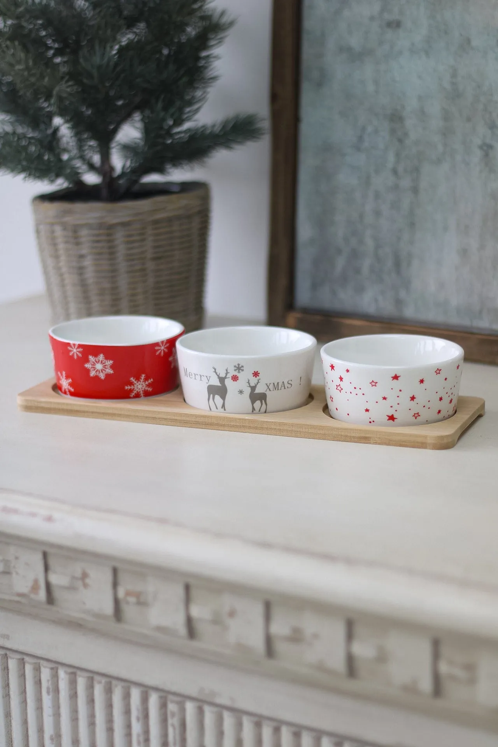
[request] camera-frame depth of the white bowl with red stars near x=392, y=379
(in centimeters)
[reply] 86.9
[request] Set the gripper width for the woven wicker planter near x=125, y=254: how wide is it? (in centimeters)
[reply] 16.0
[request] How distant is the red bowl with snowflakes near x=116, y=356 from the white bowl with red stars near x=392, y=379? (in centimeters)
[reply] 22.9
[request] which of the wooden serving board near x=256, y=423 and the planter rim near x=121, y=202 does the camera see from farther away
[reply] planter rim
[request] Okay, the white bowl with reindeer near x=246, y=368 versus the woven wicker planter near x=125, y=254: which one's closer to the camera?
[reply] white bowl with reindeer
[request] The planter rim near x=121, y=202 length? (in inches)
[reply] 6.8
